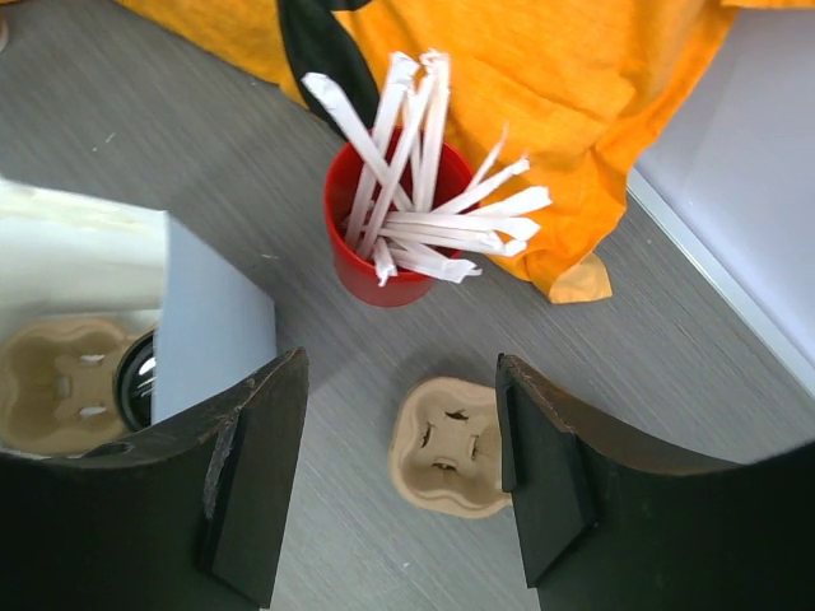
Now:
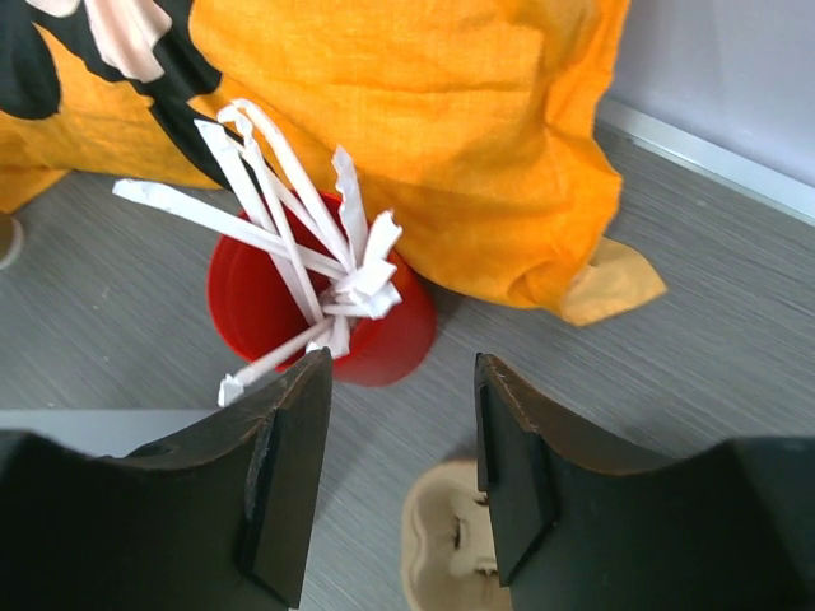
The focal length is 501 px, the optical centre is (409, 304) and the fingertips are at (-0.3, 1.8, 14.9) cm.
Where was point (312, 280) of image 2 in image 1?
[389, 206]
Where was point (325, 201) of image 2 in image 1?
[440, 150]
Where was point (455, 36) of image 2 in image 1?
[584, 68]
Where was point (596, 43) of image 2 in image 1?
[652, 108]
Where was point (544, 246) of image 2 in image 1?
[546, 236]
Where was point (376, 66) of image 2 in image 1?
[519, 62]
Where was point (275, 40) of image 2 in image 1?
[448, 3]
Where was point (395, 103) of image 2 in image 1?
[515, 94]
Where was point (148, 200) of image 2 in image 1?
[322, 96]
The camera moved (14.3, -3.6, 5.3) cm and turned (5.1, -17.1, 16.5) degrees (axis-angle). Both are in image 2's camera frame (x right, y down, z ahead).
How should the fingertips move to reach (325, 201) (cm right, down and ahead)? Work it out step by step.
In image 1: (440, 150)
Lens distortion: small
Corrected for the turn = (440, 150) rotated by (-5.1, 17.1, -16.5) degrees = (551, 166)
Parallax in x = 551 - 325 = 226 px
Pixels from centre = 551 - 409 = 142 px
Depth = (focal length * move right - pixels from centre * move ahead) / parallax = (501 * 14.3 - 142 * 5.3) / 226 = (7164.3 - 752.6) / 226 = 6411.7 / 226 = 28.4 cm
Right of the camera = (x - centre x) * depth / focal length = (325 - 409) * 28.4 / 501 = -4.8 cm
Down from the camera = (y - centre y) * depth / focal length = (201 - 304) * 28.4 / 501 = -5.8 cm
Offset = (right, down, depth) - fingertips = (-4.8, -5.8, 28.4) - (-0.3, 1.8, 14.9) = (-4.5, -7.6, 13.5) cm
Between the fingers? no
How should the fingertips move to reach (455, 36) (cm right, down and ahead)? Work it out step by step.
In image 1: (584, 68)
Lens distortion: small
Corrected for the turn = (584, 68) rotated by (-5.1, 17.1, -16.5) degrees = (681, 26)
Parallax in x = 681 - 455 = 226 px
Pixels from centre = 681 - 409 = 272 px
Depth = (focal length * move right - pixels from centre * move ahead) / parallax = (501 * 14.3 - 272 * 5.3) / 226 = (7164.3 - 1441.6) / 226 = 5722.7 / 226 = 25.3 cm
Right of the camera ~ 2.3 cm
Down from the camera ~ -13.7 cm
Offset = (right, down, depth) - fingertips = (2.3, -13.7, 25.3) - (-0.3, 1.8, 14.9) = (2.6, -15.5, 10.4) cm
Between the fingers? no
